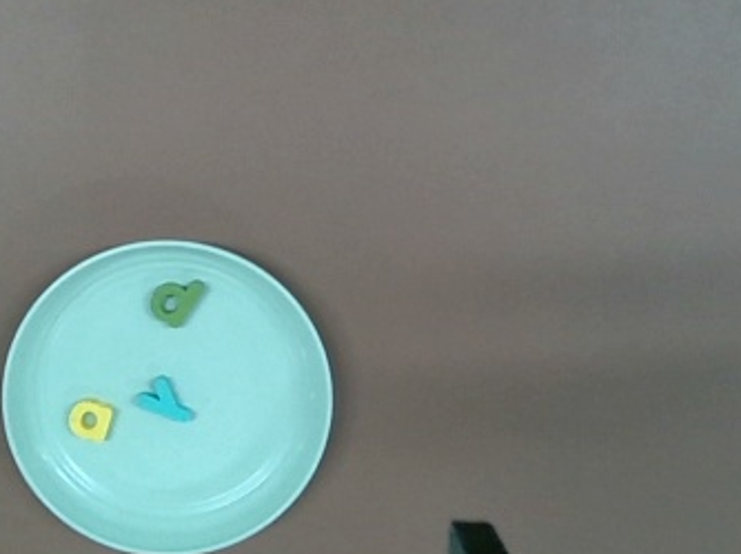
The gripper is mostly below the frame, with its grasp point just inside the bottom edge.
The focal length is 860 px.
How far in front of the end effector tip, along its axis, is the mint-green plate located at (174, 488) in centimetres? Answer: 36.7
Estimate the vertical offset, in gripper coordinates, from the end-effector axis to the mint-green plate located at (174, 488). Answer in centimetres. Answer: down: 15.0
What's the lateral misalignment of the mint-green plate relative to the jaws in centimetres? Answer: left: 4.1
